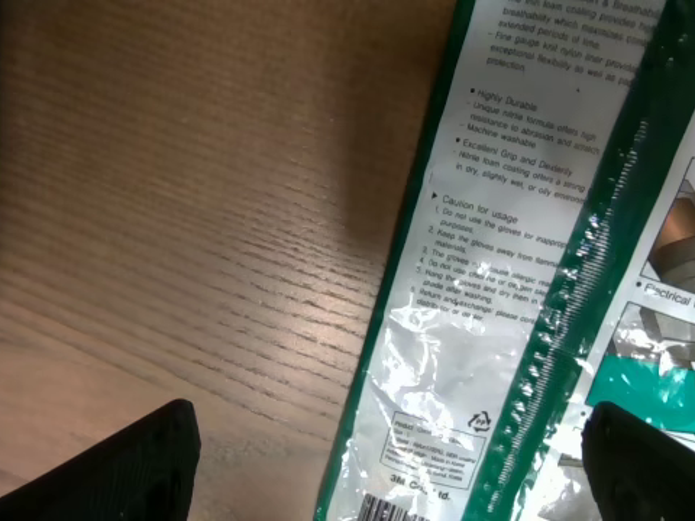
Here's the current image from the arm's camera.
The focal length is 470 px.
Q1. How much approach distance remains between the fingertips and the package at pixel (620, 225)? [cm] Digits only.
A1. 6.4

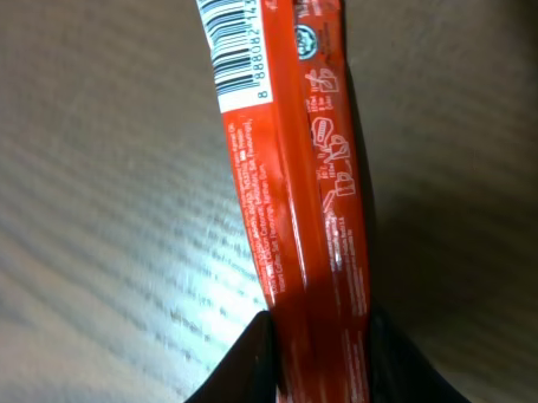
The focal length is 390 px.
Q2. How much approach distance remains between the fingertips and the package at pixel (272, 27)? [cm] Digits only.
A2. 2.1

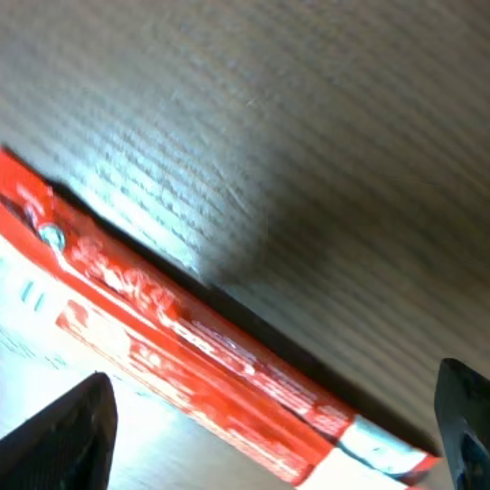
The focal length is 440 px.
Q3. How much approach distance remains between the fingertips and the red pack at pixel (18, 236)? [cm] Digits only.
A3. 4.1

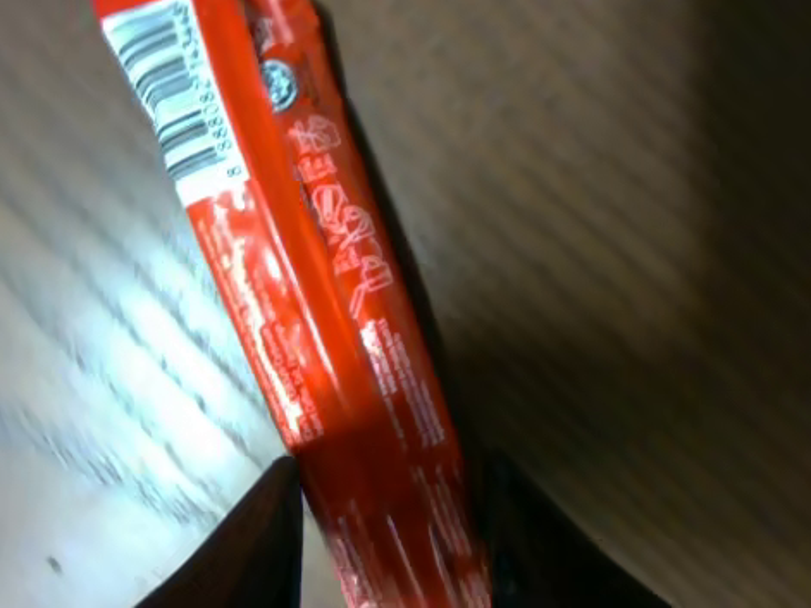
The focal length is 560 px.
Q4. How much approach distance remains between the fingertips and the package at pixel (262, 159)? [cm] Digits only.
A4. 1.3

